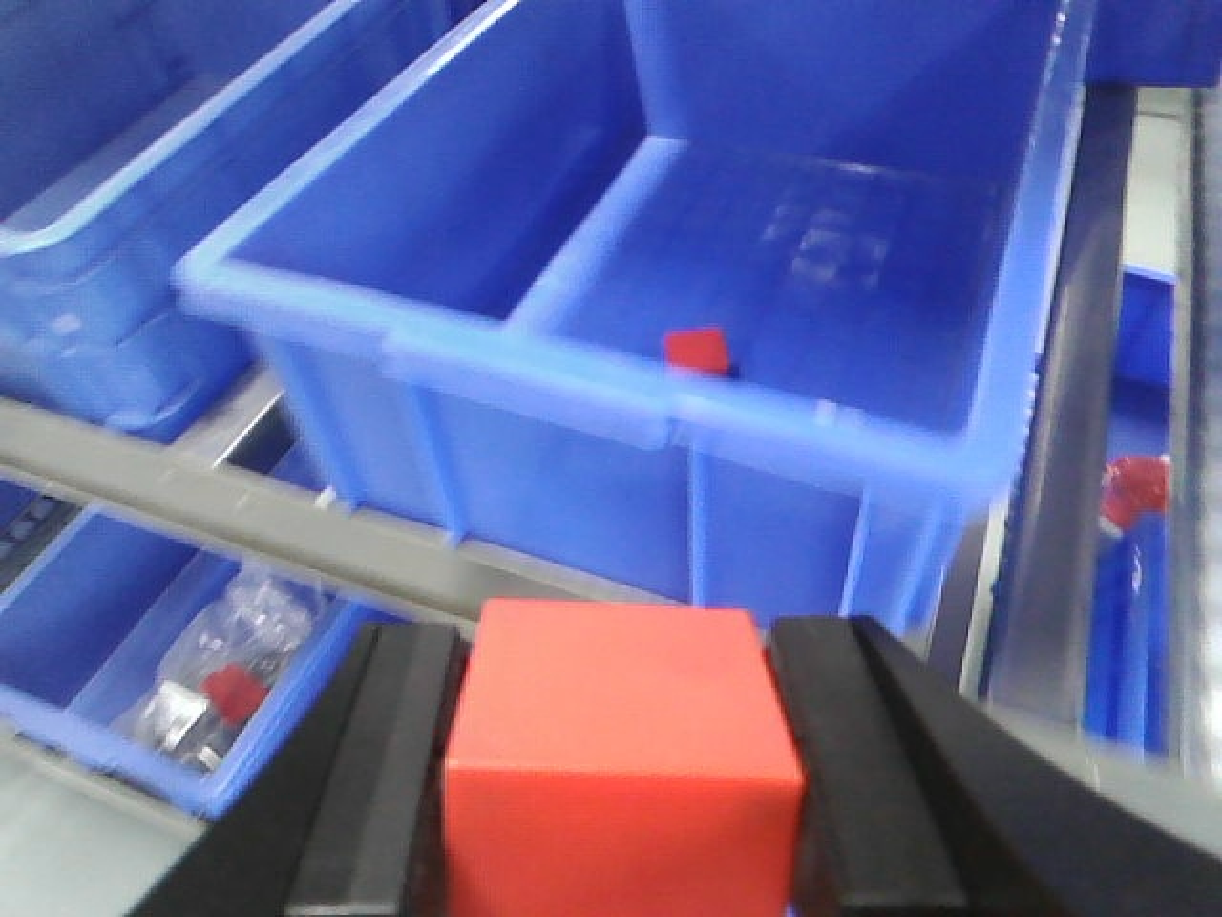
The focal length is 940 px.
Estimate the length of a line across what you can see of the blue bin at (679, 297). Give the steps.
Real span ~ 35.6 cm
Edges: (182, 269), (1043, 318)
Span in pixels = sqrt((1043 - 182)**2 + (318 - 269)**2) = 862 px
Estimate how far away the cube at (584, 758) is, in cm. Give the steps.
Real span ~ 3.3 cm
Edges: (445, 758), (797, 758)
Span in pixels = 797 - 445 = 352 px
Distance = focal length * real span / span in pixels = 940 * 3.3 / 352 = 8.8 cm
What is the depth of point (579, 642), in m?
0.11
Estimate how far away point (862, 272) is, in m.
0.66
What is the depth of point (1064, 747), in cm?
37.8
